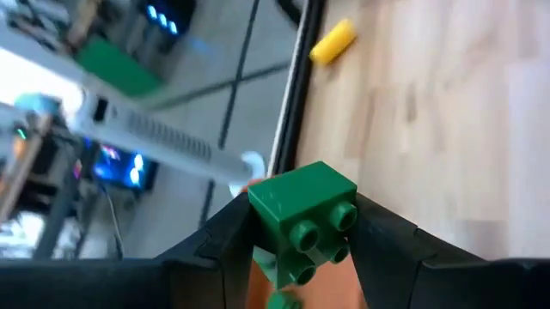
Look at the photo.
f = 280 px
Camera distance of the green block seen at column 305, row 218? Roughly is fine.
Somewhere near 8 cm.

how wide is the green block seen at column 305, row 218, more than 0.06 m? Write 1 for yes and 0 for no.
0

